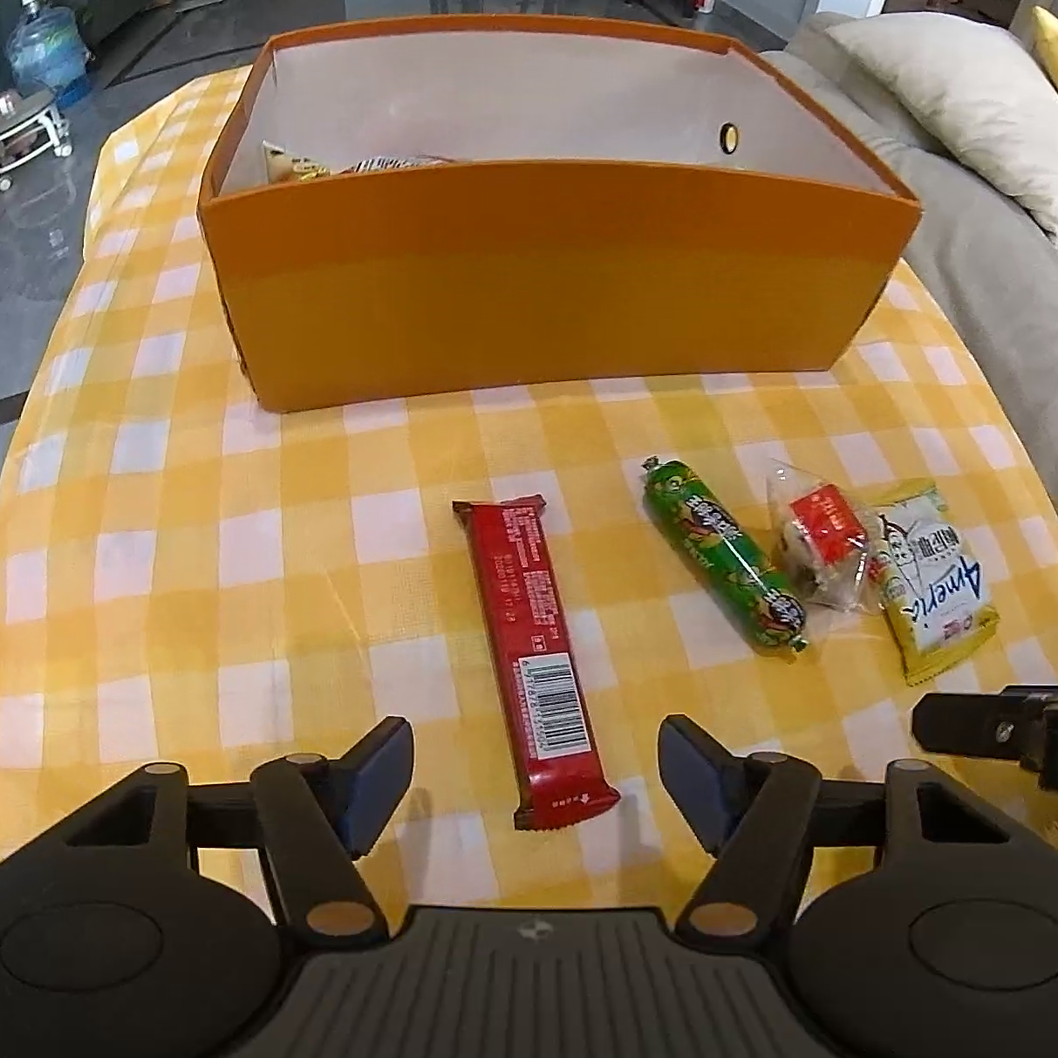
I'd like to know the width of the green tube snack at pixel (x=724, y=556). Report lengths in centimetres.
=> Approximately 2.4cm
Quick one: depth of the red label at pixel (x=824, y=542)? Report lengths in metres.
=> Approximately 0.221m
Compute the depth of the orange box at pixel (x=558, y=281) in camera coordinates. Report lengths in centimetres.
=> Approximately 23.5cm
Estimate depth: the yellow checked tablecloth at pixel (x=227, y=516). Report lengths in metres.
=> Approximately 0.245m
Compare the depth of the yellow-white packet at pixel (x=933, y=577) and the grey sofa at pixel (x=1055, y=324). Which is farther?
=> The grey sofa
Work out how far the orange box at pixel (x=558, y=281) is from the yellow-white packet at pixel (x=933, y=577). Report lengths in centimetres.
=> Approximately 20.4cm
